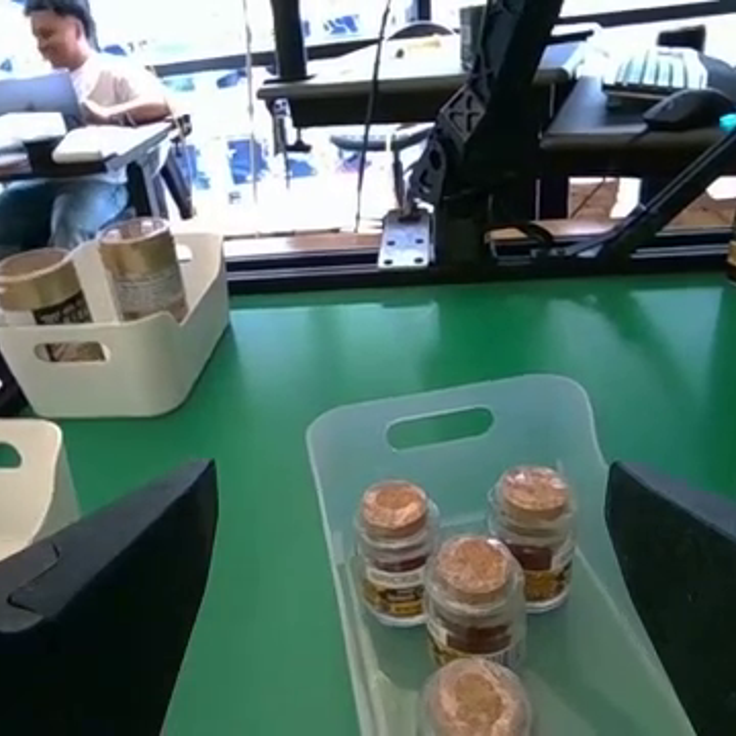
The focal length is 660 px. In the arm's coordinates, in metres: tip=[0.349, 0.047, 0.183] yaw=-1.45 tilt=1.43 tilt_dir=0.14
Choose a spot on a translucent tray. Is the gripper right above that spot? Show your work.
Translucent tray: pixel (593, 673)
Spot straight below the gripper: below the picture
Offset right in the picture: about 0.080 m
Offset up in the picture: about 0.103 m
Picture right, in the arm's axes = (cos(yaw), sin(yaw)) = (cos(-1.45), sin(-1.45)) = (0.121, -0.993)
Picture up, in the arm's axes = (-sin(yaw), cos(yaw)) = (0.993, 0.121)
Move = offset right * picture right + offset up * picture up = 0.080 * (0.121, -0.993) + 0.103 * (0.993, 0.121) = (0.112, -0.067) m
Goal = tip + move = (0.349, 0.047) + (0.112, -0.067) = (0.461, -0.020) m
Distance to move = sqrt(0.112^2 + (-0.067)^2) = 0.131 m
Lined up (within 0.02 m)? 0.131 >= 0.02, so no
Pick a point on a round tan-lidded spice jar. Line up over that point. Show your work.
Round tan-lidded spice jar: pixel (397, 510)
Spot straight below the gripper: below the picture
Offset right in the picture: about 0.003 m
Offset up in the picture: about 0.138 m
Picture right, in the arm's axes = (cos(yaw), sin(yaw)) = (cos(-1.45), sin(-1.45)) = (0.121, -0.993)
Picture up, in the arm's axes = (-sin(yaw), cos(yaw)) = (0.993, 0.121)
Move = offset right * picture right + offset up * picture up = 0.003 * (0.121, -0.993) + 0.138 * (0.993, 0.121) = (0.137, 0.014) m
Goal = tip + move = (0.349, 0.047) + (0.137, 0.014) = (0.486, 0.061) m
Distance to move = sqrt(0.137^2 + 0.014^2) = 0.138 m
Already lined up (within 0.02 m)? 0.138 >= 0.02, so no
